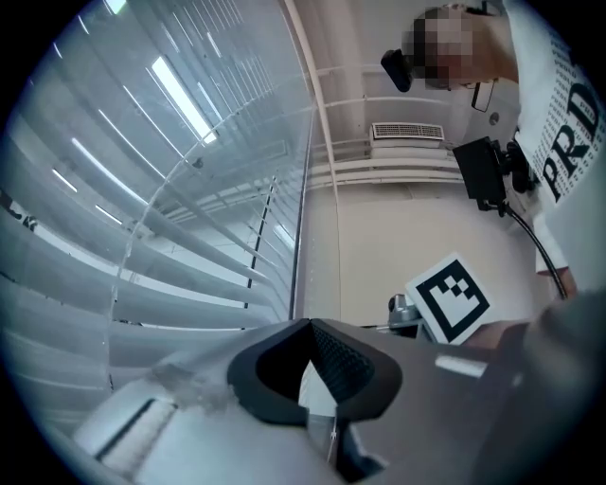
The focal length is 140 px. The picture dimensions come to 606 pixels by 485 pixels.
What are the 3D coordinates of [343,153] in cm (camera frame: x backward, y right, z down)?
(-207.8, 61.8, -146.0)

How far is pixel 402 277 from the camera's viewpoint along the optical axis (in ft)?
5.29

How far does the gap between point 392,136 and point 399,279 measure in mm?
1840

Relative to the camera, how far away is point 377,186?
2297mm

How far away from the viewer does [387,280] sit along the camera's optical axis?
5.390 feet

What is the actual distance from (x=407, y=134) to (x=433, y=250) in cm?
162.9

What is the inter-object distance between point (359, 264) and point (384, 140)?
5.574 ft

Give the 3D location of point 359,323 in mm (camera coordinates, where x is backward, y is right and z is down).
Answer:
(-1510, 641, 961)

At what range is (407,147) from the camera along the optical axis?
1517 mm

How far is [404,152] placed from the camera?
5.090 ft

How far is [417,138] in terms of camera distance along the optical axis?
4.526 ft

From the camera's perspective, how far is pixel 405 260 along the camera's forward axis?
168.3 cm

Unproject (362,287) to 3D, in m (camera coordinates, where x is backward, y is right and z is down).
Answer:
(-1.688, 0.715, 0.564)

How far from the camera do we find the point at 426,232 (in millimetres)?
1753

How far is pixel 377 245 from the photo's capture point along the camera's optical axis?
186.5 centimetres

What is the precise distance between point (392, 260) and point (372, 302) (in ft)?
2.06

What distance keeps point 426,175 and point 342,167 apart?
1367mm

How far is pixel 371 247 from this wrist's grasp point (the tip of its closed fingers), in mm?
1985

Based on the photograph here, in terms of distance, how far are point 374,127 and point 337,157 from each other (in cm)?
80.6

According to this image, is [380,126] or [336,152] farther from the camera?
[336,152]

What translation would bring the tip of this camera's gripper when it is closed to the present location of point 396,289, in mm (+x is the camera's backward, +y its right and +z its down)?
(-1464, 1132, 532)

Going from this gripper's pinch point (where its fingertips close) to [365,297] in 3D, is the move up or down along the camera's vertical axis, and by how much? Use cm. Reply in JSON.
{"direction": "down", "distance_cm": 62.8}

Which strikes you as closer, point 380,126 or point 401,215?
point 380,126
